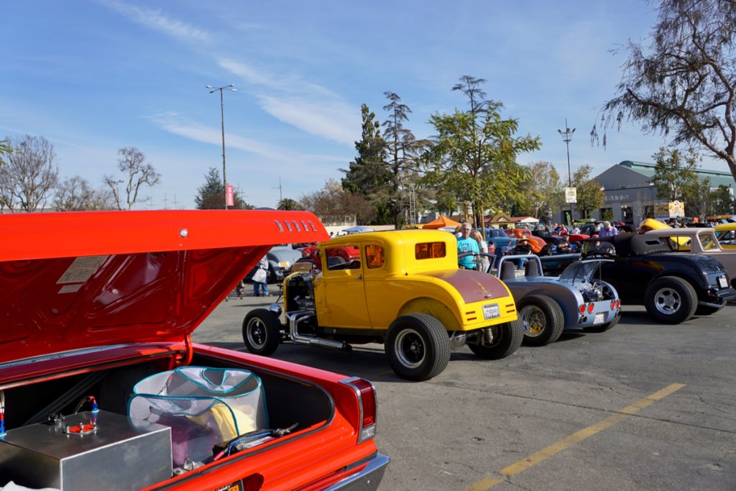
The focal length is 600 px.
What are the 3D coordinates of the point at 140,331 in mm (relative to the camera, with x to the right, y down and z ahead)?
(-1251, 470, 3320)

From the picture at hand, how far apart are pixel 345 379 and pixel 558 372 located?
4638 millimetres

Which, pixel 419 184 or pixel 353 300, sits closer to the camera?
pixel 353 300

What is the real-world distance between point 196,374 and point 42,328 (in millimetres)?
750

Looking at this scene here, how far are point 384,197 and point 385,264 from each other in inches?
1995

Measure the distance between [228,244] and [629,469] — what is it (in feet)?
10.9

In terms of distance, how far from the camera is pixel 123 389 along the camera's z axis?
11.0ft

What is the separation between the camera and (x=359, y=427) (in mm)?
2820

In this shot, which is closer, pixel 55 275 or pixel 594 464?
pixel 55 275

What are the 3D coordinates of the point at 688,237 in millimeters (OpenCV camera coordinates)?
(6372, -157, 11992)

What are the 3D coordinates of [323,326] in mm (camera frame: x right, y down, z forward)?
(-591, 1077, 8078)

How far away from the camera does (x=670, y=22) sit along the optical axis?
18016 mm

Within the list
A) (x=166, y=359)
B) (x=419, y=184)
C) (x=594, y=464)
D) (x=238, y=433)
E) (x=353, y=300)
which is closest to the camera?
(x=238, y=433)

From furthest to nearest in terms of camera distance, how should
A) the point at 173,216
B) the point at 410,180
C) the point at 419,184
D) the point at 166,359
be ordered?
the point at 410,180 → the point at 419,184 → the point at 166,359 → the point at 173,216

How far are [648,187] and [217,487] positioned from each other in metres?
77.1

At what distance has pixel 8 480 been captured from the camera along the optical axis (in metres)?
2.37

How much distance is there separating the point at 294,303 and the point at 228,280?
571cm

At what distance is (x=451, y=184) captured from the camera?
2500cm

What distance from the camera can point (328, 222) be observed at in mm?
56438

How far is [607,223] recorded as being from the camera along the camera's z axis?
1652cm

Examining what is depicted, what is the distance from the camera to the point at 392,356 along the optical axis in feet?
22.3

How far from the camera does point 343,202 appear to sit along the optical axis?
5822 cm

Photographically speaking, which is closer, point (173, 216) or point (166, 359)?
point (173, 216)
